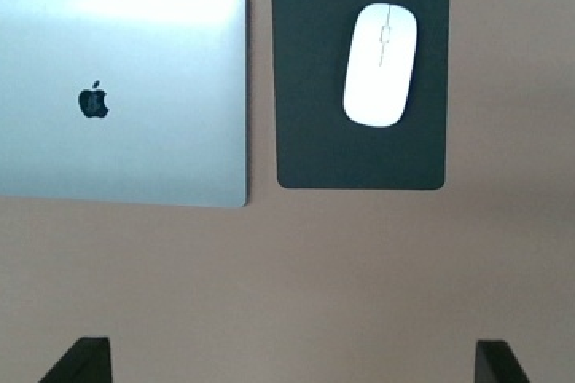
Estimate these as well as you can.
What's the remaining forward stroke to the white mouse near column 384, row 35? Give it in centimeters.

39.4 centimeters

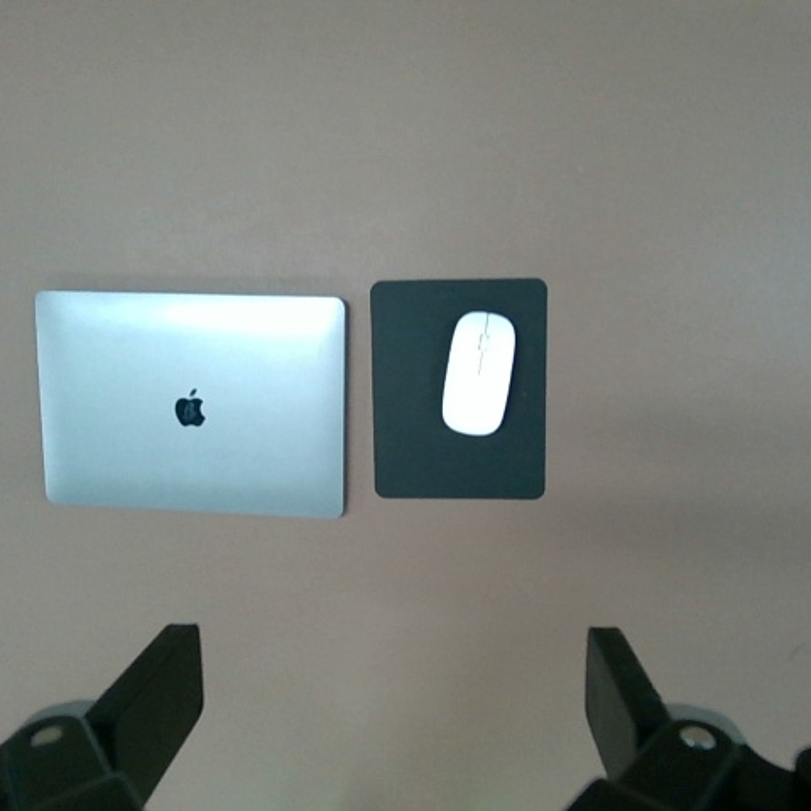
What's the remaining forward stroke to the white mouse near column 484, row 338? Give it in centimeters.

42.9 centimeters

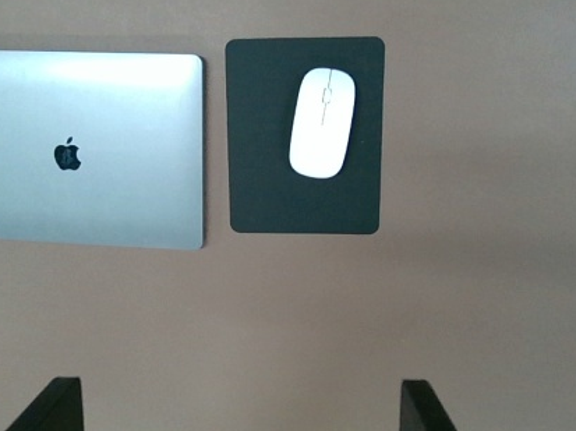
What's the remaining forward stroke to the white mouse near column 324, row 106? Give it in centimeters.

38.5 centimeters

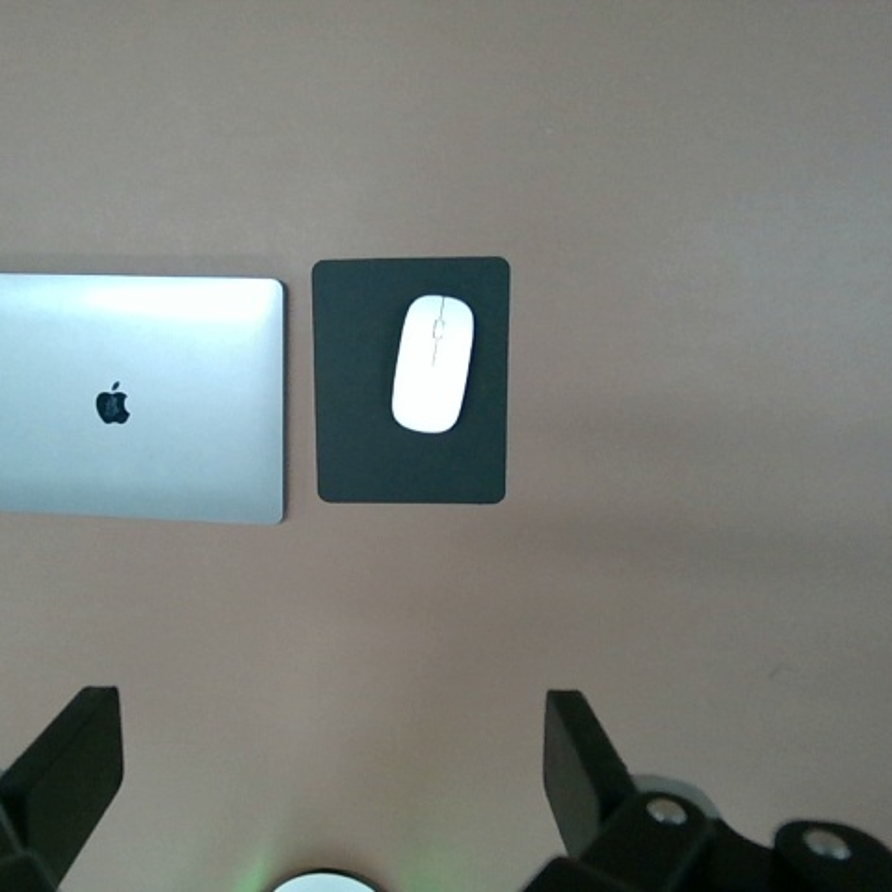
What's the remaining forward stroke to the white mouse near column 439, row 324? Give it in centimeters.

42.3 centimeters

